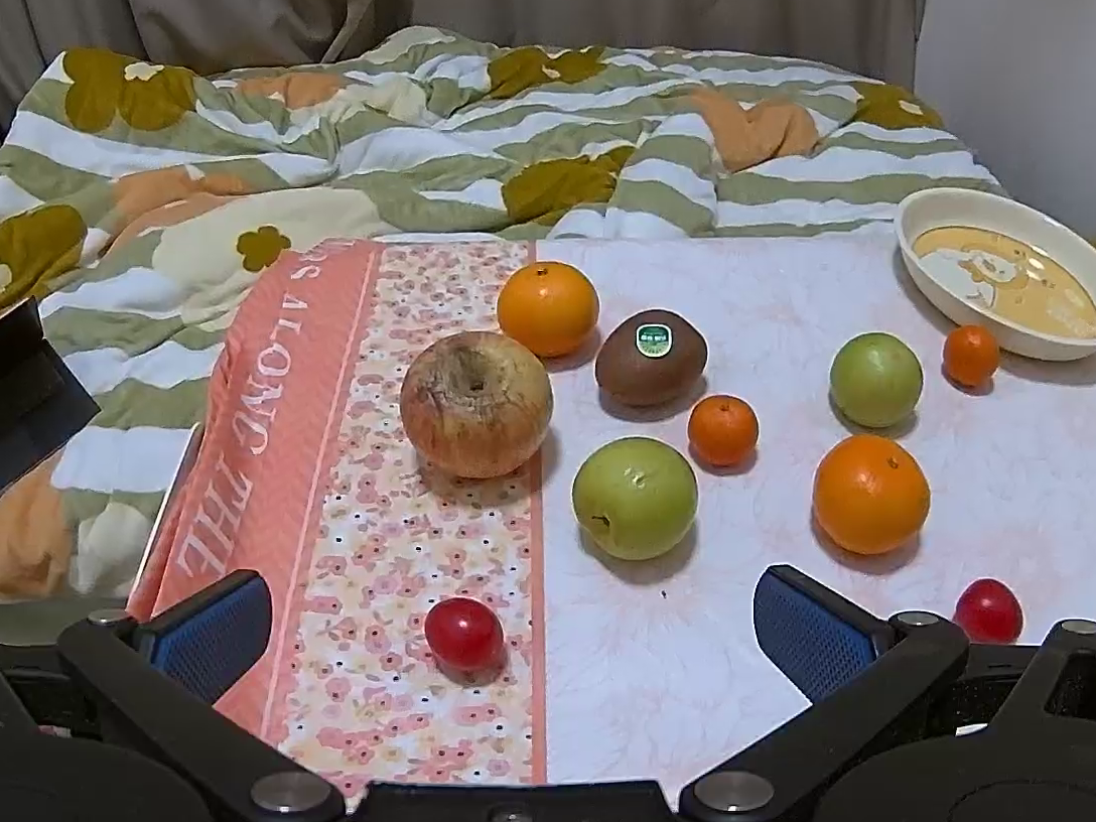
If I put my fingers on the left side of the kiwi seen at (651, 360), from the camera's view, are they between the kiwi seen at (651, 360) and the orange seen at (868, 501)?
No.
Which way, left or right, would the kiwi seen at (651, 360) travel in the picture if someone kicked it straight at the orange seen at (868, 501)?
Right.
